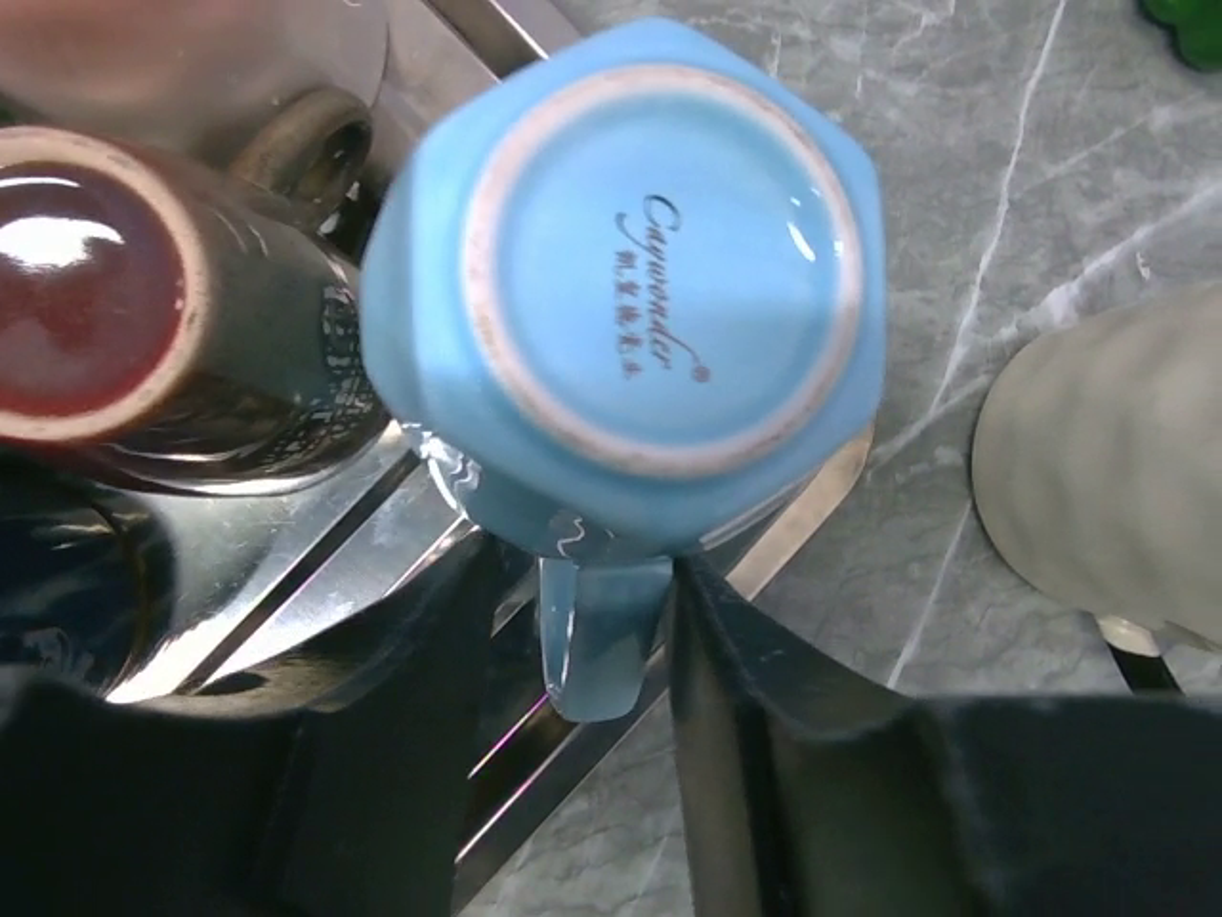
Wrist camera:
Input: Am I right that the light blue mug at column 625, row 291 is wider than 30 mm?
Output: yes
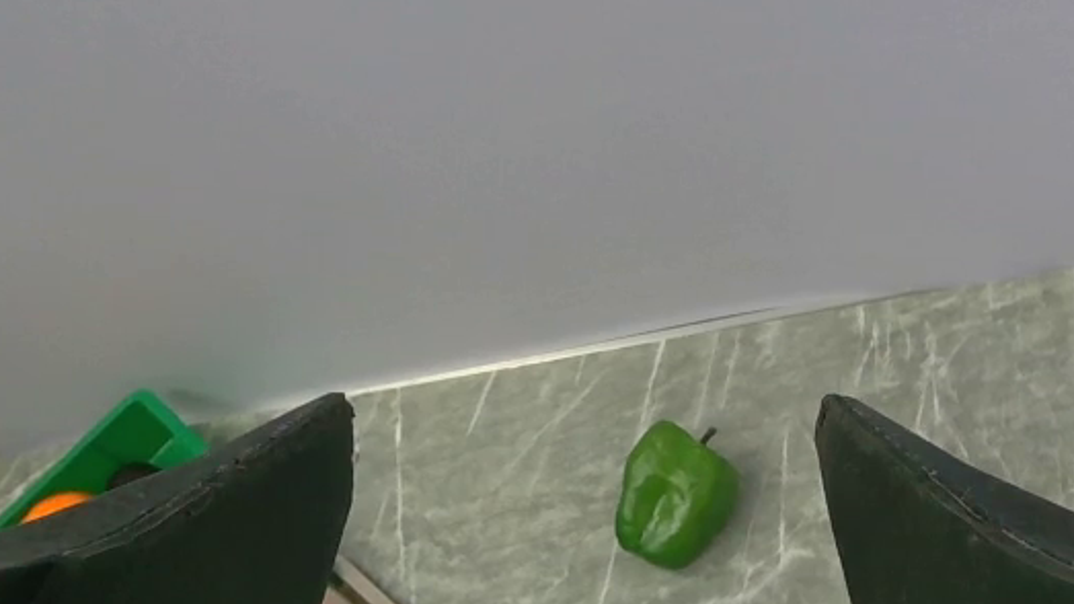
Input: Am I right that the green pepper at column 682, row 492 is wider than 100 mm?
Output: no
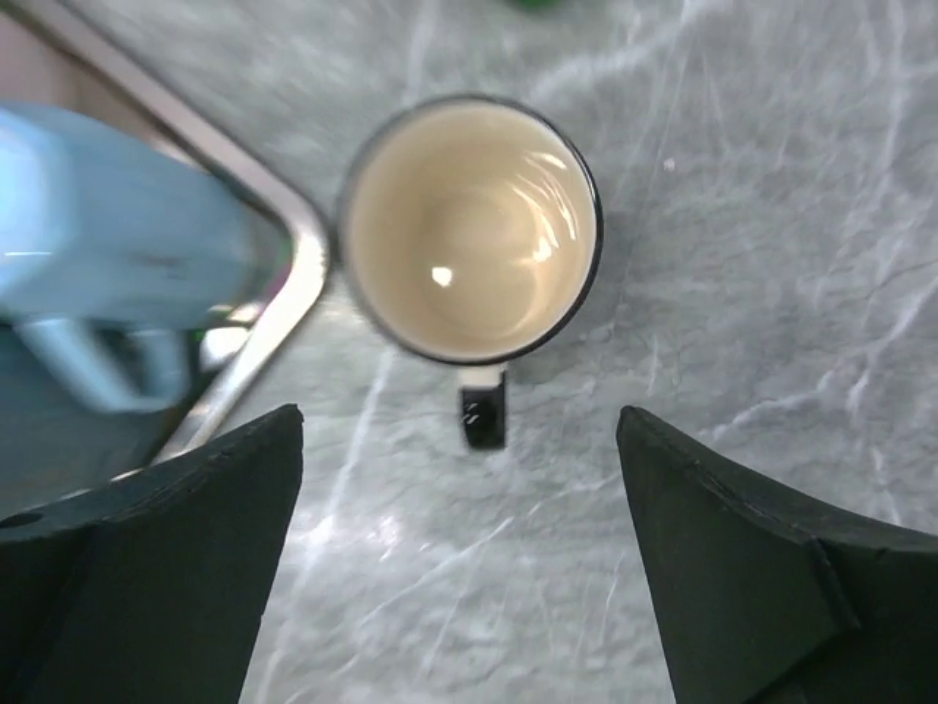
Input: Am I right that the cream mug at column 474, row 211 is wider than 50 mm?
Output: yes
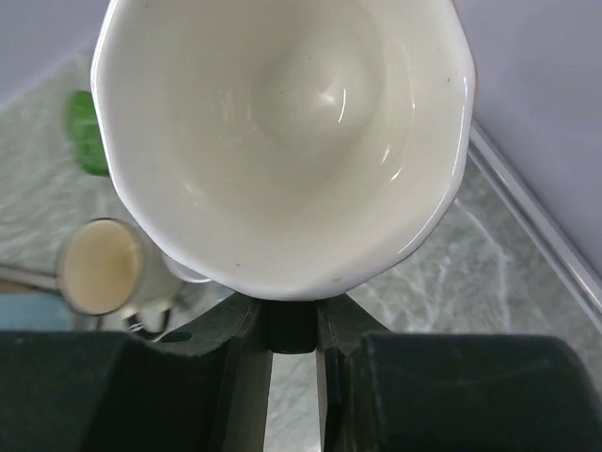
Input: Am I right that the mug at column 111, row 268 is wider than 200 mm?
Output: no
